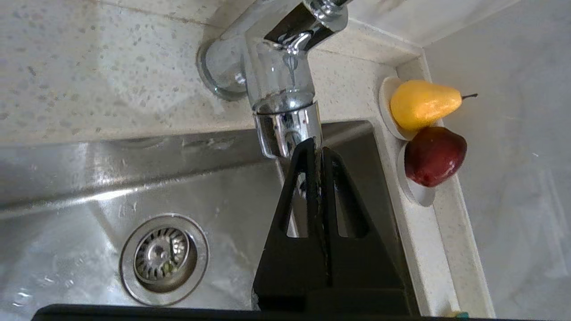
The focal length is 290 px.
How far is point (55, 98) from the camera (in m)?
0.143
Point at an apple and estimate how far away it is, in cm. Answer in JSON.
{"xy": [435, 150], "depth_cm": 39.8}
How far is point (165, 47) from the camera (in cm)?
18.9
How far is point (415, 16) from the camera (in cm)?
34.4
